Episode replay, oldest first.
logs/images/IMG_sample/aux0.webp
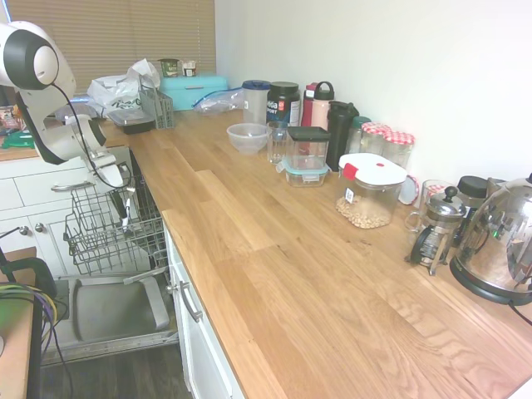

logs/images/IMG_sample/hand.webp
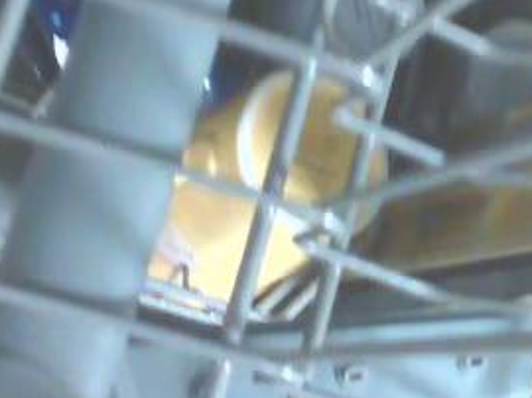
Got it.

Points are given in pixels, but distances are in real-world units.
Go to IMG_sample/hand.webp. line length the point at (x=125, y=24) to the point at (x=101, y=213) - 3.7 cm
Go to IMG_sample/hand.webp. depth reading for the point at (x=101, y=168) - 22.6 cm
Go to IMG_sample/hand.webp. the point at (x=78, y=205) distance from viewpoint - 22.5 cm
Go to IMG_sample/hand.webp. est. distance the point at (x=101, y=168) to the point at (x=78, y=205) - 0.8 cm
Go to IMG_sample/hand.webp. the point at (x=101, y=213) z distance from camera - 22.5 cm
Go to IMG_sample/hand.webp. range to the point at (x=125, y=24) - 23.1 cm
